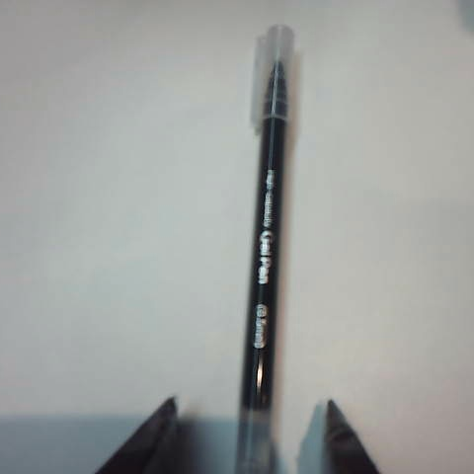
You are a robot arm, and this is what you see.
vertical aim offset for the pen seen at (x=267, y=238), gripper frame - up: 1.9 cm
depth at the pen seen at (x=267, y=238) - 12.3 cm
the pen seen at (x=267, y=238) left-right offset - right: 0.2 cm
